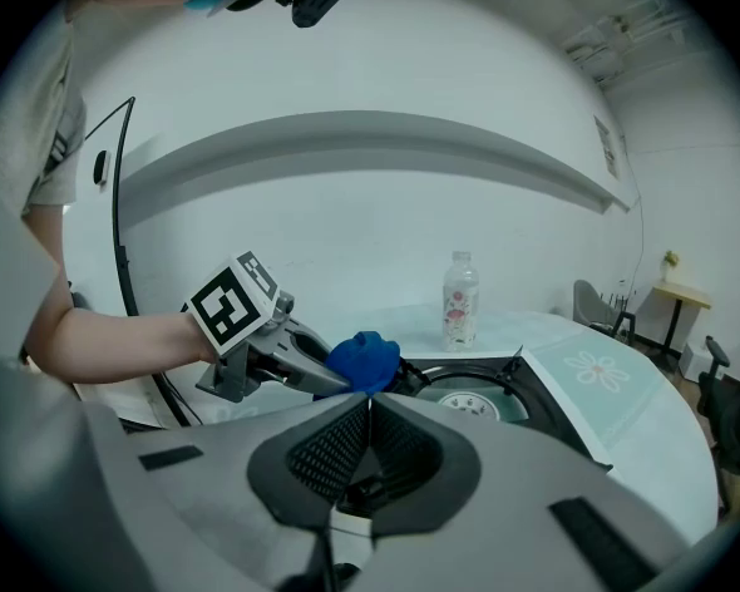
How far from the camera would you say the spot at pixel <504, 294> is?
88.1 centimetres
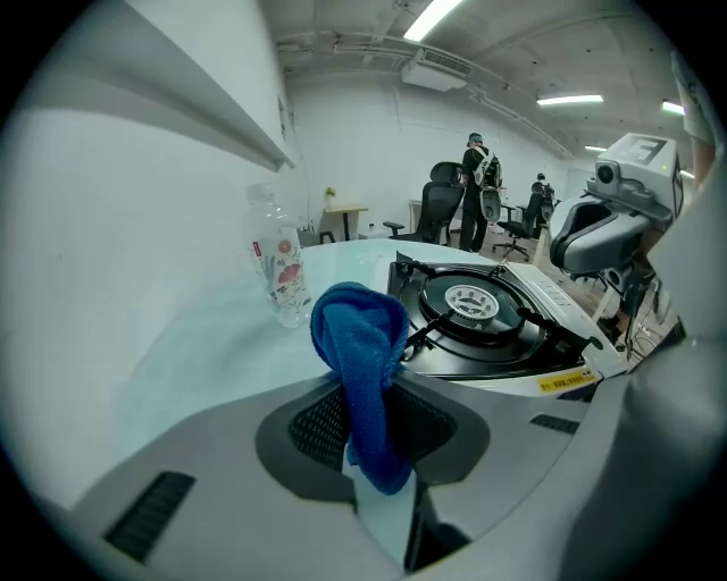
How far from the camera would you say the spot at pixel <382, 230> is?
281.1 centimetres
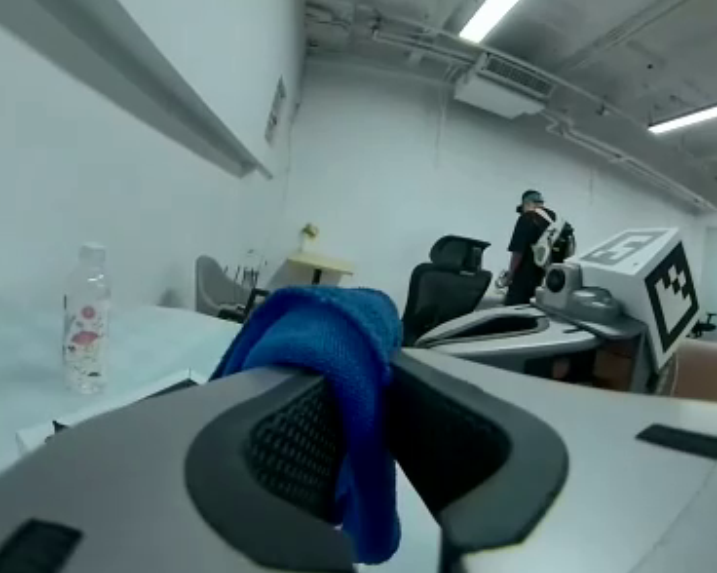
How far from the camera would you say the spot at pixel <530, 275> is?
211.2 centimetres
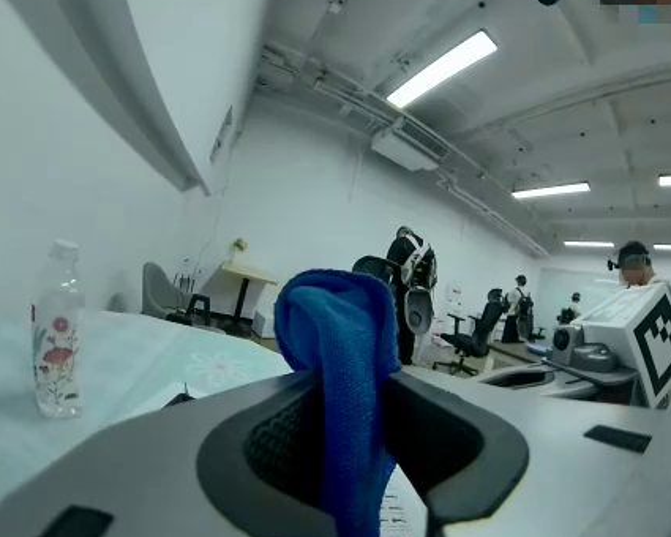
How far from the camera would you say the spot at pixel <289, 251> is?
298.0 centimetres
